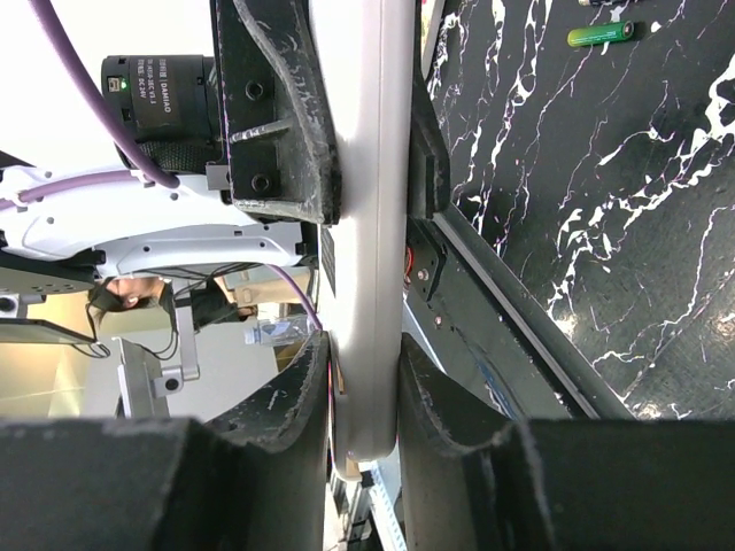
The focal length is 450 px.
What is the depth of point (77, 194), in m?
0.312
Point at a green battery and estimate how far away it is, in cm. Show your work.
Pixel: (616, 31)
Edge pixels: (567, 39), (633, 29)
Span in the image = √((633 − 567)² + (39 − 29)²) = 67 px
Actual span ≈ 4.2 cm
Depth = focal length × actual span / span in the image = 450 × 4.2 / 67 = 28.2 cm
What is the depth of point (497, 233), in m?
0.401
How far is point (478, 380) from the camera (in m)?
0.443
